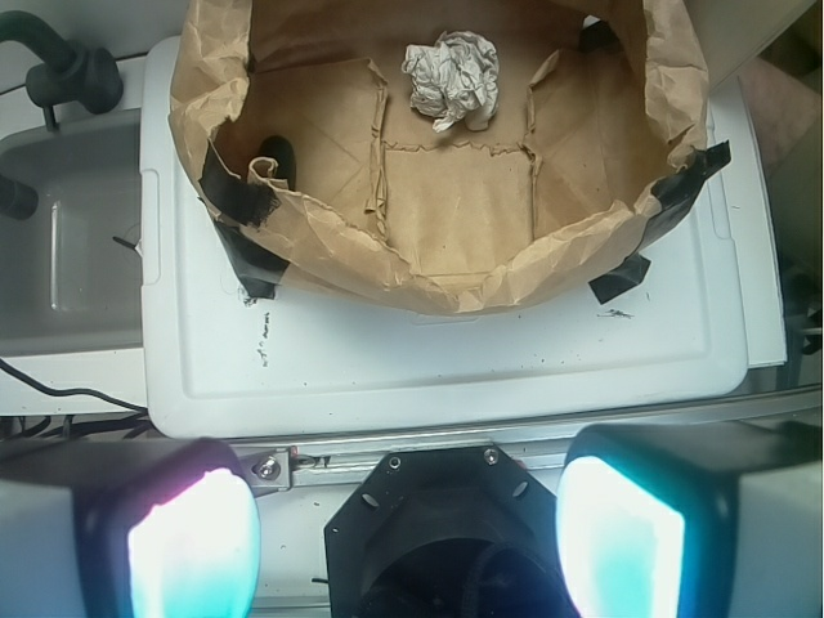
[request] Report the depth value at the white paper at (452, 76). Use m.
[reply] 0.260
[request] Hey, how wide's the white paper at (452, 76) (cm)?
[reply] 5.6
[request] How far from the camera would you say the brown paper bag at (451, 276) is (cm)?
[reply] 28.4
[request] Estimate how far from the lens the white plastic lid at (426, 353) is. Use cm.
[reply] 28.6
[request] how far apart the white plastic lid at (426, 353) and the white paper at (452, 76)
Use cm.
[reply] 17.7
